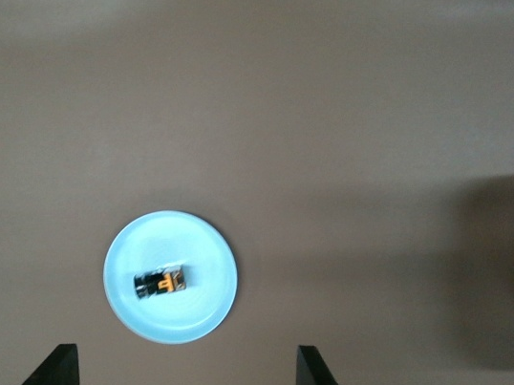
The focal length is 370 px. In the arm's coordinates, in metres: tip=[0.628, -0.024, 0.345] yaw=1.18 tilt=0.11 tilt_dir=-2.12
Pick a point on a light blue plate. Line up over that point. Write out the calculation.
Light blue plate: pixel (164, 238)
Going straight down, the gripper lands at: (230, 253)
Gap right in the picture ≈ -0.091 m
Gap up in the picture ≈ 0.021 m
Picture right, in the arm's axes = (cos(yaw), sin(yaw)) = (cos(1.18), sin(1.18)) = (0.381, 0.925)
Picture up, in the arm's axes = (-sin(yaw), cos(yaw)) = (-0.925, 0.381)
Move = gap right · picture right + gap up · picture up = -0.091 · (0.381, 0.925) + 0.021 · (-0.925, 0.381) = (-0.054, -0.076) m
Goal = tip + move = (0.628, -0.024) + (-0.054, -0.076) = (0.574, -0.100) m
Distance to move = √((-0.054)² + (-0.076)²) = 0.093 m
Already lined up (within 0.02 m)? 0.093 ≥ 0.02, so no
